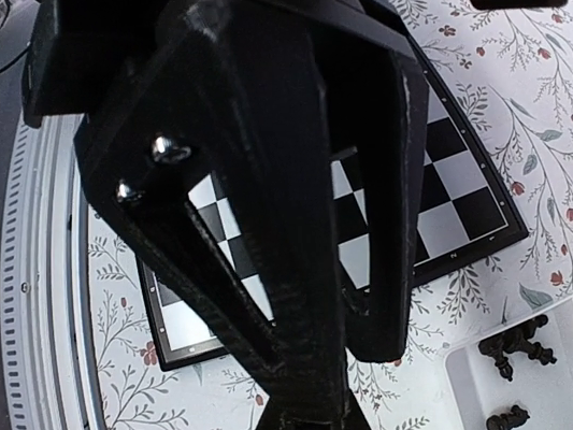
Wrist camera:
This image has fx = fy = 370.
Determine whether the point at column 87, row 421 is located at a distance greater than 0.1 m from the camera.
yes
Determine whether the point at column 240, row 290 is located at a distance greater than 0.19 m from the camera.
no
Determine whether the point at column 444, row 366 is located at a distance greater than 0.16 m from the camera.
yes
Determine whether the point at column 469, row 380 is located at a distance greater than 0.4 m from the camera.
no
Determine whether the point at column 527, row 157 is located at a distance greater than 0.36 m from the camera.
no
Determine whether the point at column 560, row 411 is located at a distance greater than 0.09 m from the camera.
yes
